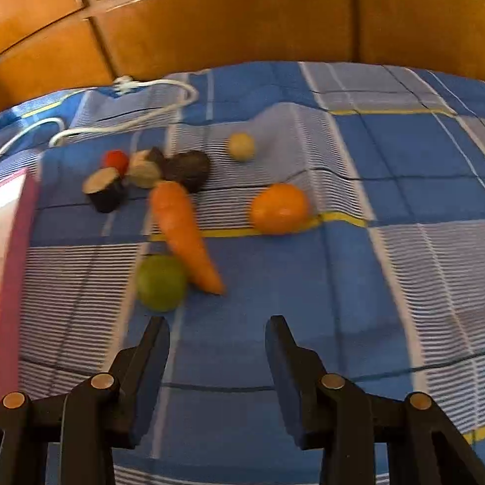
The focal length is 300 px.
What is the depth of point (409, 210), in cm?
19.2
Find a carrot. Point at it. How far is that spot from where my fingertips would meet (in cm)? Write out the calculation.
Where the fingertips would meet: at (218, 326), depth ≈ 12.9 cm
Carrot: at (169, 201), depth ≈ 20.9 cm
Ahead = object depth - fingertip depth = 20.9 - 12.9 = 8.0 cm
Right of the fingertips ≈ -3.4 cm
Down from the fingertips ≈ -6.5 cm
Straight-line distance = √(ahead² + right² + down²) = √(8.0² + (-3.4)² + (-6.5)²) = 10.9 cm
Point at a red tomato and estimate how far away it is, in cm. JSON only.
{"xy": [114, 159], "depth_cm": 27.3}
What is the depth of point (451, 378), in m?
0.110
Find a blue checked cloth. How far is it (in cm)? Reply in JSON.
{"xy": [455, 268], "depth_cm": 15.4}
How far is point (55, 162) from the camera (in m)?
0.310
